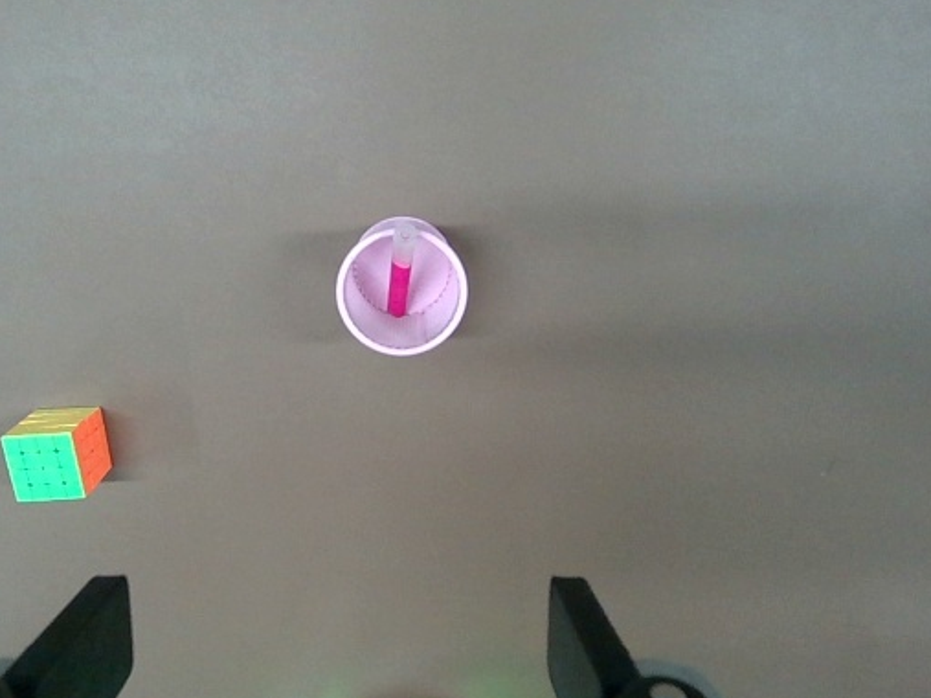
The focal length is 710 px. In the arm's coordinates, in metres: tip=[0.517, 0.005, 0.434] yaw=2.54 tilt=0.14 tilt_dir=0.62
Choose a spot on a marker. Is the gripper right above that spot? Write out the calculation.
Marker: pixel (399, 287)
Where the gripper would land: (397, 312)
Error right in the picture ≈ 0.003 m
Error up in the picture ≈ 0.024 m
Picture right, in the arm's axes = (cos(yaw), sin(yaw)) = (cos(2.54), sin(2.54)) = (-0.824, 0.566)
Picture up, in the arm's axes = (-sin(yaw), cos(yaw)) = (-0.566, -0.824)
Move = error right · picture right + error up · picture up = 0.003 · (-0.824, 0.566) + 0.024 · (-0.566, -0.824) = (-0.016, -0.018) m
Target = tip + move = (0.517, 0.005) + (-0.016, -0.018) = (0.501, -0.013) m
Distance to move = √((-0.016)² + (-0.018)²) = 0.024 m
Lined up (within 0.02 m)? 0.024 ≥ 0.02, so no
